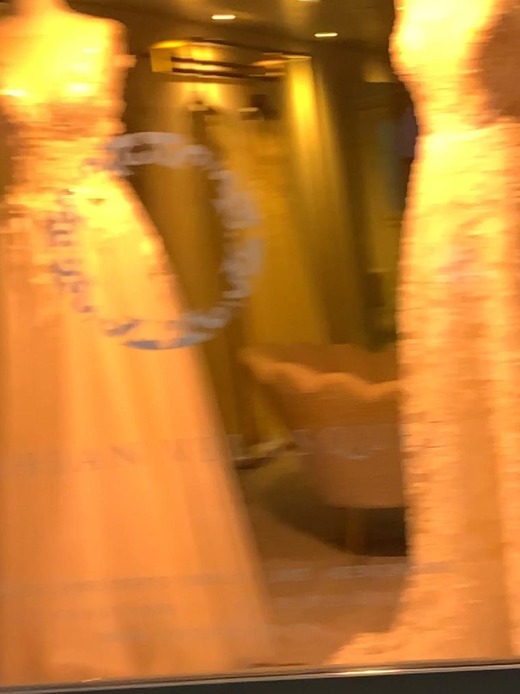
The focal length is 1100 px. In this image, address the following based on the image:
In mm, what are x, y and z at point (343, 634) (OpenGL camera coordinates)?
(200, -680, -2608)

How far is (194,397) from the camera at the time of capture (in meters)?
2.66

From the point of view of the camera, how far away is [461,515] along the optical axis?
2.38m

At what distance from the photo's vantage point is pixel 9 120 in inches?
100

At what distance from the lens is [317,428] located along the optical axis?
354cm

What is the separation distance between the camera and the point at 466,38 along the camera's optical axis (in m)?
2.24

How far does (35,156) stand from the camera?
2.53m

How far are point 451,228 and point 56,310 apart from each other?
3.03 ft

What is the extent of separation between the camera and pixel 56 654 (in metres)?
2.48

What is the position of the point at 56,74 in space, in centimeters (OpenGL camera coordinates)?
(-46, 62, -253)

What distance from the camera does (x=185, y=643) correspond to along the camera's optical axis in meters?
2.37

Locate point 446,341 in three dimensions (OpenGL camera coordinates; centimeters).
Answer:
(41, 1, -237)

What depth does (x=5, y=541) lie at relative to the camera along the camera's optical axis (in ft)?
8.57
